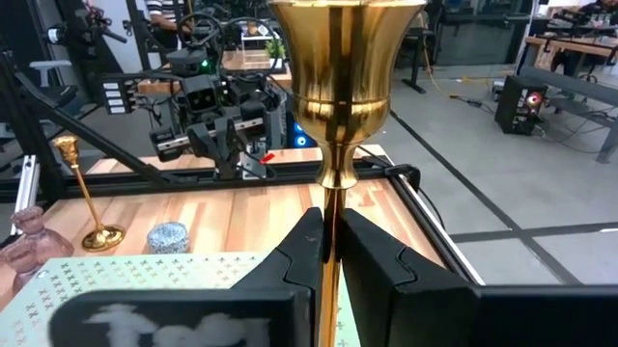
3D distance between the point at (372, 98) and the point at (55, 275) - 37.3 cm.
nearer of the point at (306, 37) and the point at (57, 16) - The point at (306, 37).
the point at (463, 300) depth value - 4.2 cm.
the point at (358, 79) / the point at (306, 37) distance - 1.5 cm.
